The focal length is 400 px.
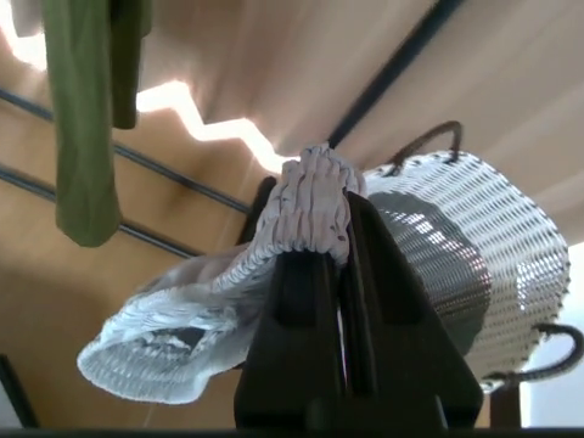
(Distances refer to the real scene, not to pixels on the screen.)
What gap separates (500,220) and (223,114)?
2.167ft

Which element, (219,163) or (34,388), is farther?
(219,163)

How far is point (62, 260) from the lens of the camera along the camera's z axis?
73.5 centimetres

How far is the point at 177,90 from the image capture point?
3.068 ft

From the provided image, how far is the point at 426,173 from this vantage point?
0.665 metres

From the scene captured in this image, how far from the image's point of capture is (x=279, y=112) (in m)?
0.970

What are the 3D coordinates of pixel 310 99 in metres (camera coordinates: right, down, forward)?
(0.046, -0.276, 0.916)

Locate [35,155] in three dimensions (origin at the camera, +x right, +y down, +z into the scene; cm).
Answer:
(-49.7, -12.4, 78.1)

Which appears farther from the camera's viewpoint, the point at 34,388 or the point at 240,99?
the point at 240,99

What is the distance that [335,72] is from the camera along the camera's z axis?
835mm

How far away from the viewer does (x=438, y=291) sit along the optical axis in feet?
2.757

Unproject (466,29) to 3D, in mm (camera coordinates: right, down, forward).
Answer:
(304, -328, 674)

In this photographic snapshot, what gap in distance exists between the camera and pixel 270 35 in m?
0.781

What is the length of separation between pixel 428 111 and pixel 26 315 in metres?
0.863

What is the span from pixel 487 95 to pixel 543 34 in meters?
0.149

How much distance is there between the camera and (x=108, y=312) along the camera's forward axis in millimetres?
739

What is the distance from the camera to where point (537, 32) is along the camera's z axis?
64.7 centimetres

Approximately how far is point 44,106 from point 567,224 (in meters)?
1.255

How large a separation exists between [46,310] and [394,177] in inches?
25.01

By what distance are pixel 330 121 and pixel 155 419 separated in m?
0.727
